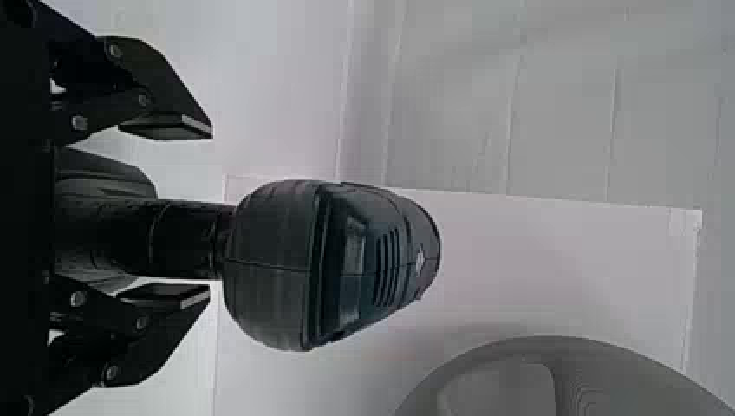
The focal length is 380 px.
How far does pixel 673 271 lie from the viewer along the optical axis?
301 millimetres

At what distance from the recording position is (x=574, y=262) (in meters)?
0.310

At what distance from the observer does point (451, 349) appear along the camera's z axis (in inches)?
12.65

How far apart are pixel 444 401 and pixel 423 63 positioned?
2.582 feet

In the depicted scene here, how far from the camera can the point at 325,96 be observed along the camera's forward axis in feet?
2.347

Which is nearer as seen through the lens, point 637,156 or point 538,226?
point 538,226

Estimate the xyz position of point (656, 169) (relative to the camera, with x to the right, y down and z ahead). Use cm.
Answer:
(65.9, -9.5, 84.4)

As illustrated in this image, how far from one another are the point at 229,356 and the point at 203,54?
26.1 centimetres

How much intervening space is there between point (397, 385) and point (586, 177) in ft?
2.462

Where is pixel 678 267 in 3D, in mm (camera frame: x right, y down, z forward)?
(253, 46, 301)

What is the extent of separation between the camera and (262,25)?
15.60 inches

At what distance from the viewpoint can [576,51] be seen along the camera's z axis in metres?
0.858

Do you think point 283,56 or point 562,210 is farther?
point 283,56

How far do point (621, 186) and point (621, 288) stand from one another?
0.670 meters

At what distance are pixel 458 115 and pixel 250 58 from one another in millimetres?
610

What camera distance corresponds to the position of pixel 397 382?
1.072 feet

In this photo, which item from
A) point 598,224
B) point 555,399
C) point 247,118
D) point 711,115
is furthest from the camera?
point 711,115

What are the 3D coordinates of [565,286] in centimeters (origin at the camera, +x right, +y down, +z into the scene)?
(16.7, 6.4, 31.1)

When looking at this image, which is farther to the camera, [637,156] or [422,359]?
[637,156]

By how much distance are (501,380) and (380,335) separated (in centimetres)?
10.3

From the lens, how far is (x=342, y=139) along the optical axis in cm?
89.8

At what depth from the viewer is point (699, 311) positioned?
2.752 ft

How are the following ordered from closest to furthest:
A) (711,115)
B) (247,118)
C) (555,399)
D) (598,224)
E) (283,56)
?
(555,399) < (598,224) < (247,118) < (283,56) < (711,115)
